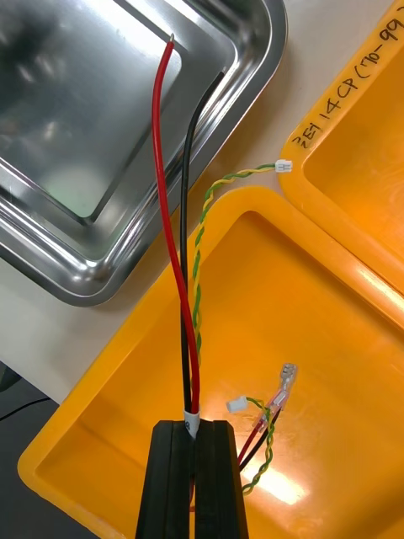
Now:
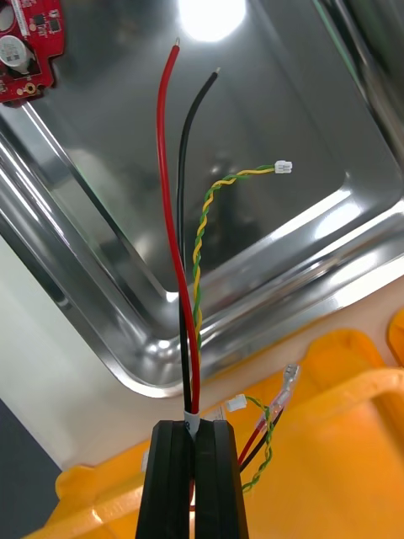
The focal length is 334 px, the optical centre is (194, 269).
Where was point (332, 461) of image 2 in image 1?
[287, 329]
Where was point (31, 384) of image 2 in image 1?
[16, 339]
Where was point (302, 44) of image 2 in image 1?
out of view
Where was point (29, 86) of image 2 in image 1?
out of view
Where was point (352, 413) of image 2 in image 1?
[283, 276]
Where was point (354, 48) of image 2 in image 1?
out of view
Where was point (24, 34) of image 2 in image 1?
out of view
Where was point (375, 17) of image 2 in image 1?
out of view
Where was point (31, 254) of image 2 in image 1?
out of view
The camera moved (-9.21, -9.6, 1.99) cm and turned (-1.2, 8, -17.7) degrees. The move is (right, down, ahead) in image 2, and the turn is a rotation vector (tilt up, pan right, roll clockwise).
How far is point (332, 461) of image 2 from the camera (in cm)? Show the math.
Same point in image 1: (287, 329)
Lens distortion: small
Corrected for the turn = (287, 329) rotated by (1.2, -8, 17.7) degrees = (218, 338)
Disparity in y = 338 - 461 = -123 px
Pixels from centre = 338 - 269 = 69 px
Depth = (focal length · move down - pixels from centre · move ahead) / disparity = (334 · (-9.6) - 69 · 1.99) / (-123) = (-3206.4 - 137.31) / (-123) = -3343.71 / (-123) = 27.2 cm
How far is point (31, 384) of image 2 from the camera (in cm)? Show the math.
Same point in image 1: (16, 339)
Lens distortion: small
Corrected for the turn = (16, 339) rotated by (1.2, -8, 17.7) degrees = (-62, 268)
Disparity in y = 268 - 384 = -116 px
Pixels from centre = 268 - 269 = -1 px
Depth = (focal length · move down - pixels from centre · move ahead) / disparity = (334 · (-9.6) - (-1) · 1.99) / (-116) = (-3206.4 - (-1.99)) / (-116) = -3204.41 / (-116) = 27.6 cm
